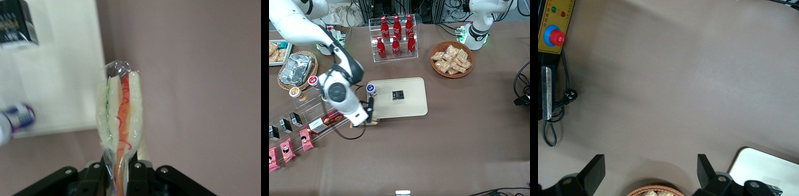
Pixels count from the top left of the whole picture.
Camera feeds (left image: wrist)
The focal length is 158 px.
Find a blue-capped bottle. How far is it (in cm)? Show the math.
Location: (14, 118)
Edge pixels: (2, 109), (17, 129)
Apparent size = √((17 − 2)² + (129 − 109)²) = 25 px
Actual size ≈ 4.3 cm
Depth = focal length × actual size / apparent size = 158 × 4.3 / 25 = 27.2 cm
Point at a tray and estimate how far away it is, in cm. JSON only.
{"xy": [61, 73], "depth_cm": 29.3}
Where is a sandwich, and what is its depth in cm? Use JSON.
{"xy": [120, 118], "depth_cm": 13.3}
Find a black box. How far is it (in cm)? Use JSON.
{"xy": [16, 22], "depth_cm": 24.9}
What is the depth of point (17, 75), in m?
0.294
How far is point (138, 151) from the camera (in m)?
0.130
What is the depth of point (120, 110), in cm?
13.7
